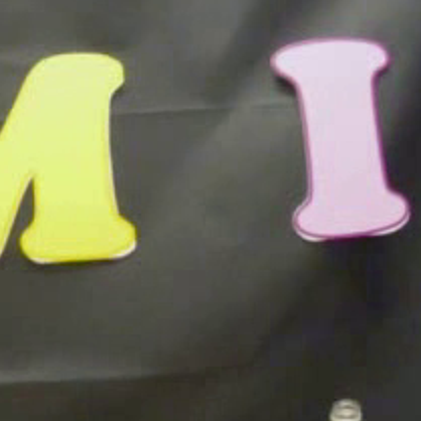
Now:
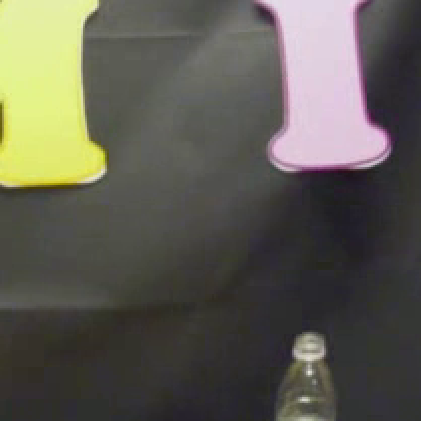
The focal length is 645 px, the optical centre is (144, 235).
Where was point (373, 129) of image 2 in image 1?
[393, 196]
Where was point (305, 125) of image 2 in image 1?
[328, 195]
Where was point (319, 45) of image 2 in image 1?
[339, 115]
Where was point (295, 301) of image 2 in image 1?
[322, 361]
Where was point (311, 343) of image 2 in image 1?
[346, 409]
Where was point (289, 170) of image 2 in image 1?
[313, 238]
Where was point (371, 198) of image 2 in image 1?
[392, 260]
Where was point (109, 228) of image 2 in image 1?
[141, 299]
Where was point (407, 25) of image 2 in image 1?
out of view
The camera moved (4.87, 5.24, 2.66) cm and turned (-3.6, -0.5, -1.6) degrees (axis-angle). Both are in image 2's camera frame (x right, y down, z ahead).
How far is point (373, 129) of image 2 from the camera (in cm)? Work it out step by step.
In image 1: (393, 196)
Lens distortion: too large to triangulate
Depth by eye ≈ 82.1 cm
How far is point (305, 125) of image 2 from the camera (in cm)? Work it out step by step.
In image 1: (328, 195)
Lens distortion: too large to triangulate
Depth by eye ≈ 81.6 cm
